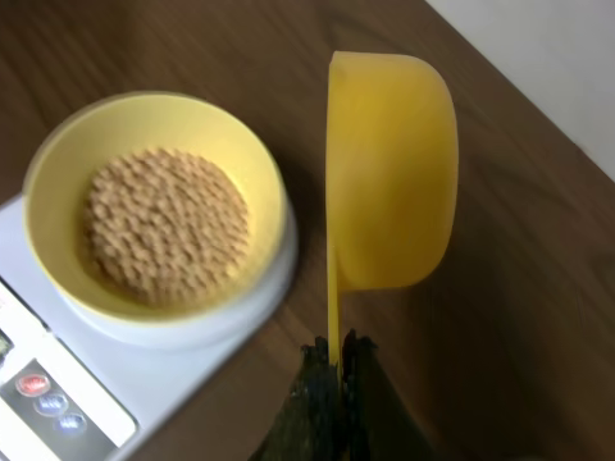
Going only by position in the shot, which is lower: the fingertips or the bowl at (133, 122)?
the fingertips

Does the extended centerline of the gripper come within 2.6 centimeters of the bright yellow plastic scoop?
no

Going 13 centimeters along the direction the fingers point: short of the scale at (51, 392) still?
no

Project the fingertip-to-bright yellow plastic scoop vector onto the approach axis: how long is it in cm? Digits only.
2.7

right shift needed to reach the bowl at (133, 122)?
no

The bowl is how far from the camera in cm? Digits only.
22.3

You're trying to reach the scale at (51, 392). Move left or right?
left

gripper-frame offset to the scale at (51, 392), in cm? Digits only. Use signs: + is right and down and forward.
-14.8, 10.1, 9.2

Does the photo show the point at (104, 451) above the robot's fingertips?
no

